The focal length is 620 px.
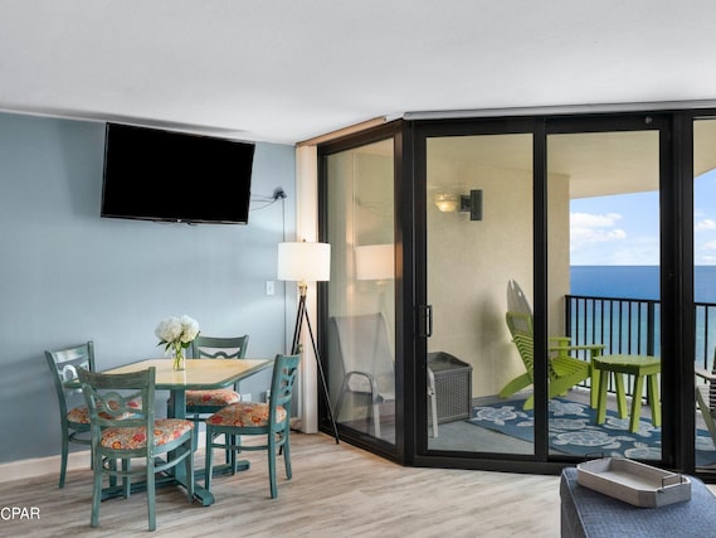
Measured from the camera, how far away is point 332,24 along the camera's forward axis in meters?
2.53

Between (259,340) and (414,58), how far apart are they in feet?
9.03

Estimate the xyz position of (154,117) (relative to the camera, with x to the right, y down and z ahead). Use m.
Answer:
(-1.37, -1.01, 4.14)

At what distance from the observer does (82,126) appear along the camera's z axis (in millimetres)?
4167

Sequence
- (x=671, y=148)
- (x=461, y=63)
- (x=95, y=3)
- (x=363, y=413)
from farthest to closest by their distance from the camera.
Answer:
(x=363, y=413) > (x=671, y=148) > (x=461, y=63) > (x=95, y=3)

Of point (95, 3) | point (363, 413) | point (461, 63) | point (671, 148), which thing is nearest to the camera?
point (95, 3)

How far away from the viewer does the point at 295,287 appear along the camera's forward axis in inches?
201

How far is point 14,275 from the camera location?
394cm

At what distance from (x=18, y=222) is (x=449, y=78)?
284 cm

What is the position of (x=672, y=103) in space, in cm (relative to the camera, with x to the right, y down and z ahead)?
(191, -100, 377)

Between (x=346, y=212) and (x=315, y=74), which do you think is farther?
(x=346, y=212)

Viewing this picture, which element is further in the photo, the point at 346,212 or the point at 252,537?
the point at 346,212

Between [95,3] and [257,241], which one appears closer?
[95,3]

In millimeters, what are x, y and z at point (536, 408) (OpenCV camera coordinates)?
(1151, 900, 3995)

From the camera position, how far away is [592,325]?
398 centimetres

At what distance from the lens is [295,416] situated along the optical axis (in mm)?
5105

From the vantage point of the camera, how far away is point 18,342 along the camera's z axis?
3.95m

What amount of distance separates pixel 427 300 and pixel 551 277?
82 centimetres

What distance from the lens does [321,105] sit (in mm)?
3852

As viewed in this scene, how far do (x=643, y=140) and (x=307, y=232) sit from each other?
2.52 metres

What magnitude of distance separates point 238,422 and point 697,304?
288 cm

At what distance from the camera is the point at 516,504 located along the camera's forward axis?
3.48m

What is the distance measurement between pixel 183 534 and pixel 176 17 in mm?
2435
